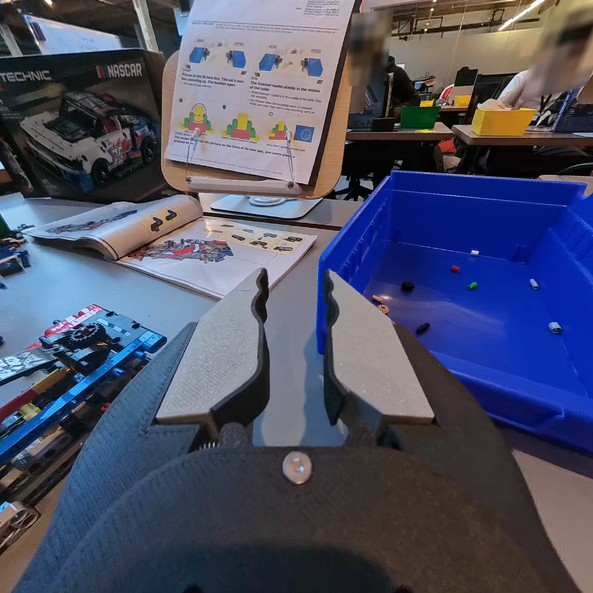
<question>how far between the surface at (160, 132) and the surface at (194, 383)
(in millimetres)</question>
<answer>Estimated: 613 millimetres.</answer>
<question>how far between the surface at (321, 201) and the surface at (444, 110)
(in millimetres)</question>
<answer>Estimated: 3635 millimetres.</answer>
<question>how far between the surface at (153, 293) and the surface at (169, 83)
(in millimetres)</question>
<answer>Estimated: 407 millimetres.</answer>
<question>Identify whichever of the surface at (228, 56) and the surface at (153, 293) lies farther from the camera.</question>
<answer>That would be the surface at (228, 56).</answer>
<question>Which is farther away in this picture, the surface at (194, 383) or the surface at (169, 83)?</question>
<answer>the surface at (169, 83)</answer>
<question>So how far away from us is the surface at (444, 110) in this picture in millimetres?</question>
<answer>About 3029 millimetres from the camera.</answer>
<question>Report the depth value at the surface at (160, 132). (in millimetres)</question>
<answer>Around 504 millimetres.</answer>
